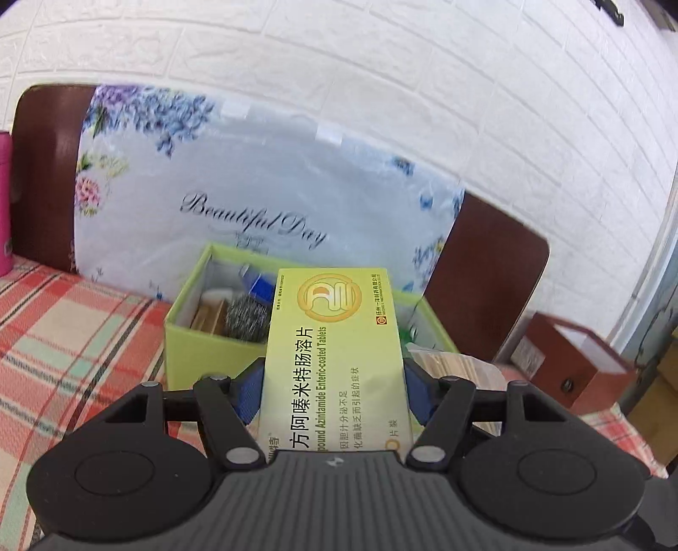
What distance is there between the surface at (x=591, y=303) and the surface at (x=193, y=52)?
Approx. 87.4 cm.
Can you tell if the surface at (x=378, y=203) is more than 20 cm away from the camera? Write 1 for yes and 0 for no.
1
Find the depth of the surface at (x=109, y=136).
Approx. 26.5 cm.
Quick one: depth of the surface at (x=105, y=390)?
Approx. 21.6 cm.
